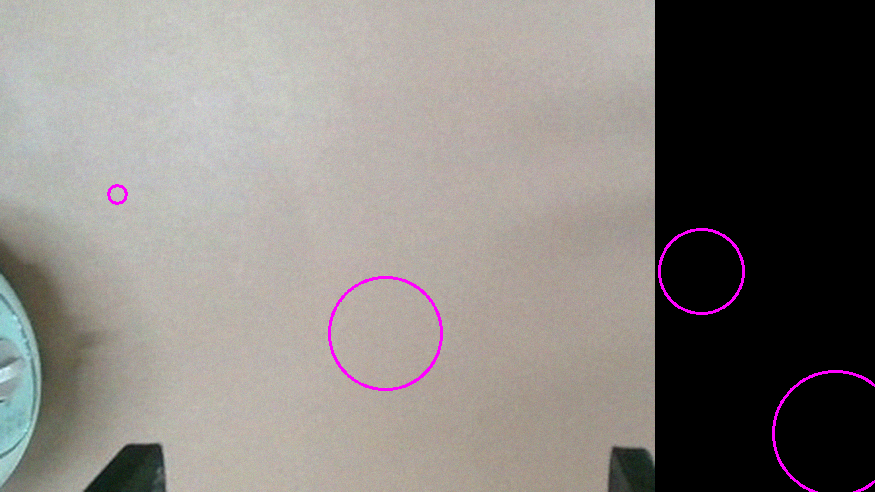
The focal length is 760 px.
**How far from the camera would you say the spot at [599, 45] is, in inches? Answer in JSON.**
{"answer_in": 20.4}

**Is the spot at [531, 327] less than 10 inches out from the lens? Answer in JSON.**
{"answer": false}

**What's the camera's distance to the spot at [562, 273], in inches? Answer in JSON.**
{"answer_in": 21.7}

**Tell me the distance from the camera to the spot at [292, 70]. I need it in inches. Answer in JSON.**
{"answer_in": 21.7}

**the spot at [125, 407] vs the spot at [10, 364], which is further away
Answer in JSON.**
{"answer": "spot at [125, 407]"}

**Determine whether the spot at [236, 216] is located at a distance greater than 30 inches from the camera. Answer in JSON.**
{"answer": false}

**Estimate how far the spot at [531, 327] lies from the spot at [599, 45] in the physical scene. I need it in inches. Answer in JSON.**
{"answer_in": 8.5}

